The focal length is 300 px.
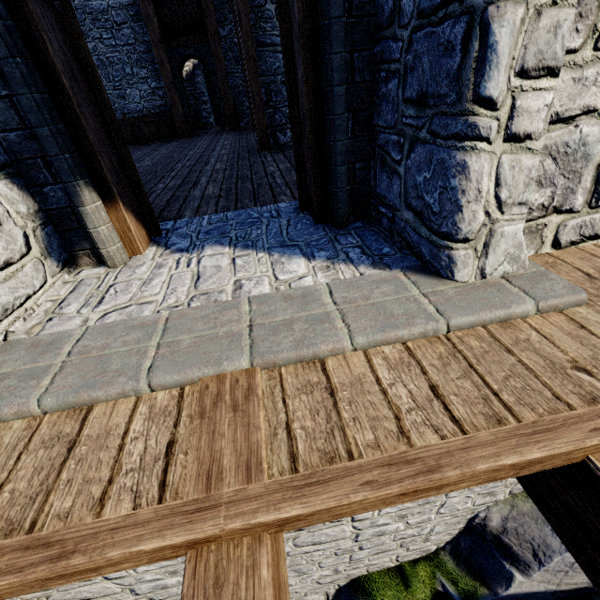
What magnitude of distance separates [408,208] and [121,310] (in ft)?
7.02

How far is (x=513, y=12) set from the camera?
122 centimetres

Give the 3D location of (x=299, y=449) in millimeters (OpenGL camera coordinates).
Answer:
(-2, -601, -1206)

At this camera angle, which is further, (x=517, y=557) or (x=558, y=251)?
(x=517, y=557)

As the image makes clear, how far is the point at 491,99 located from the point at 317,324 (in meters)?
1.36

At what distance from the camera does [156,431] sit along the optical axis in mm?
1346

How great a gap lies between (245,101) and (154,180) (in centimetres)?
907

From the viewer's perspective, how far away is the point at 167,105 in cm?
1230

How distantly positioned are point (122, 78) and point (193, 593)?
51.6ft

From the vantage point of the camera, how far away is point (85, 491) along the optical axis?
3.82ft

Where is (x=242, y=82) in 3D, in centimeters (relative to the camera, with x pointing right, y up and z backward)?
(-235, 884, -1222)

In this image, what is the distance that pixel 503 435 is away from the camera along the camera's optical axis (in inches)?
44.4

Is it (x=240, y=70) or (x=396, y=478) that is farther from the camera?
(x=240, y=70)

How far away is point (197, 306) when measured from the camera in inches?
78.9

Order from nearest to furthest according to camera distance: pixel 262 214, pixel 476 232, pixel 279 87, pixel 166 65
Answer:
pixel 476 232 < pixel 262 214 < pixel 279 87 < pixel 166 65

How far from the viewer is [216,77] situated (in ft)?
40.3

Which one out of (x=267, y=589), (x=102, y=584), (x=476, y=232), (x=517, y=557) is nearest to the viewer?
(x=267, y=589)

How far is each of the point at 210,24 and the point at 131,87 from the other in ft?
12.6

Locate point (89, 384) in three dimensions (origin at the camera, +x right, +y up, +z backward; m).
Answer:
(-1.07, -0.43, -1.52)

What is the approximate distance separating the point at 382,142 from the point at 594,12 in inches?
47.2

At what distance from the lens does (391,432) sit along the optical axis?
1219mm

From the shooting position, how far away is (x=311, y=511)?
3.33 ft

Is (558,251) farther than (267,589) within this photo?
Yes
